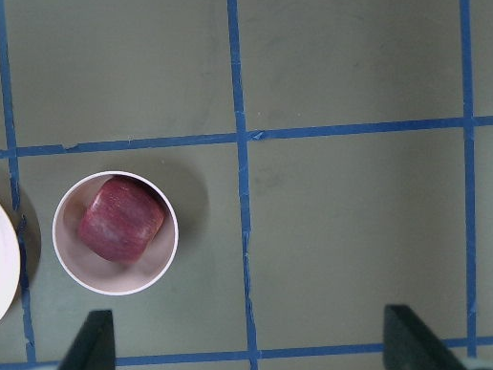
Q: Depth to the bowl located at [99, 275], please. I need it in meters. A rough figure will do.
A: 0.44
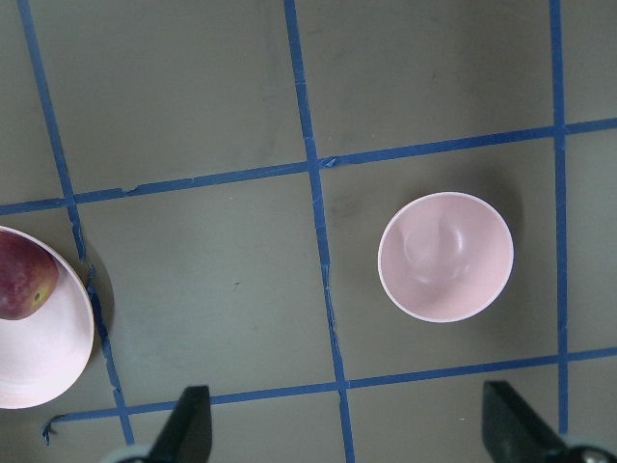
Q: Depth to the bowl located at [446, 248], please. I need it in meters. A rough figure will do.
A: 0.44
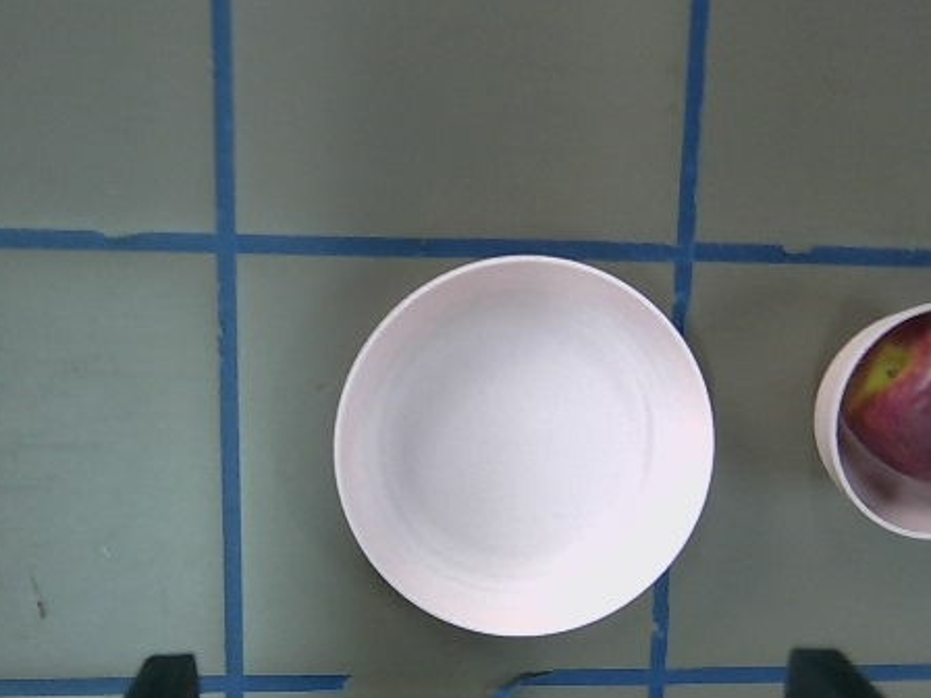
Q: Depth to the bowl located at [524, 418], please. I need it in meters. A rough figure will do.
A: 0.52
